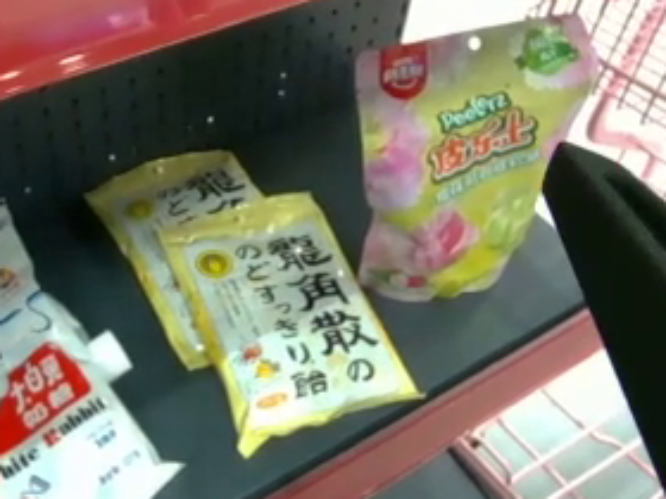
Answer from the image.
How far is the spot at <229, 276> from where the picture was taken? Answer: Roughly 57 cm from the viewpoint.
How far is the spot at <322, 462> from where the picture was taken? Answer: Roughly 53 cm from the viewpoint.
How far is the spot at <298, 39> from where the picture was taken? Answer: Roughly 67 cm from the viewpoint.
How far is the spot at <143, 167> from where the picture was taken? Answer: Roughly 64 cm from the viewpoint.
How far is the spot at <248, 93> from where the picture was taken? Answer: Roughly 67 cm from the viewpoint.
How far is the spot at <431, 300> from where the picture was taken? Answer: Roughly 61 cm from the viewpoint.
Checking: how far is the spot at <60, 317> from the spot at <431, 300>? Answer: About 28 cm, straight-line.
